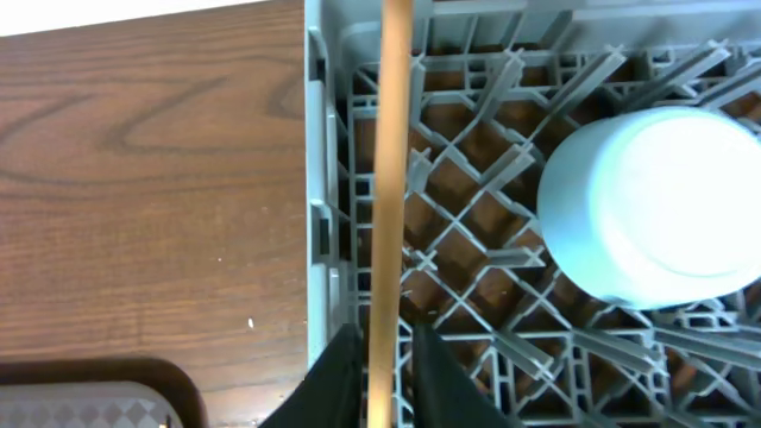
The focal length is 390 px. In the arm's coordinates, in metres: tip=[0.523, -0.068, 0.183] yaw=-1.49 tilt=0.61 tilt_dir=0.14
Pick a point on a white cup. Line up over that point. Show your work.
White cup: at (648, 207)
Spot straight below the gripper: (388, 307)
Offset right in the image: about 0.131 m
Offset up in the image: about 0.055 m
Image right, in the arm's axes = (cos(yaw), sin(yaw)) = (cos(-1.49), sin(-1.49)) = (0.081, -0.997)
Image up, in the arm's axes = (-sin(yaw), cos(yaw)) = (0.997, 0.081)
Move = offset right * image right + offset up * image up = 0.131 * (0.081, -0.997) + 0.055 * (0.997, 0.081) = (0.065, -0.126) m
Target = tip + move = (0.523, -0.068) + (0.065, -0.126) = (0.588, -0.194) m
Distance to move = sqrt(0.065^2 + (-0.126)^2) = 0.142 m
Lined up before moving (within 0.02 m)? 0.142 >= 0.02, so no
